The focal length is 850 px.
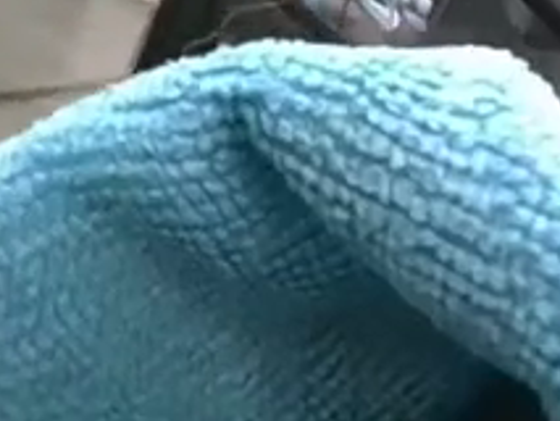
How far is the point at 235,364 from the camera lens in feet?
0.29

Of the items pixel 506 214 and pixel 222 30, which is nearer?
pixel 506 214

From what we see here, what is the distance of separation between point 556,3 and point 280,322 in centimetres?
12.5

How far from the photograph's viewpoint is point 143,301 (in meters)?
0.09

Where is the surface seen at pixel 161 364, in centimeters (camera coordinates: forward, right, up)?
(9.1, -1.1, -1.6)

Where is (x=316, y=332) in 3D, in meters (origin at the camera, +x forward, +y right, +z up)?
(0.088, 0.004, -0.013)

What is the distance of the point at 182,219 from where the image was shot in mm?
87

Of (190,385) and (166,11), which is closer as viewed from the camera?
(190,385)

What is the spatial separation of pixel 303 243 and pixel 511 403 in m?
0.03

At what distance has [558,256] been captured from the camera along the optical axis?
0.07m

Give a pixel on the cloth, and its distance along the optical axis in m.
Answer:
(237, 285), 0.088 m

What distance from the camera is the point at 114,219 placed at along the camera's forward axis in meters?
0.09

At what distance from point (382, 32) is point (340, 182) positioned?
251.9cm

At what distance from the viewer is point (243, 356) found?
0.295 feet

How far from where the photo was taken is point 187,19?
0.52 metres

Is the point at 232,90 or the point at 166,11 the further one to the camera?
the point at 166,11

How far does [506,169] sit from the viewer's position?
7.3 cm
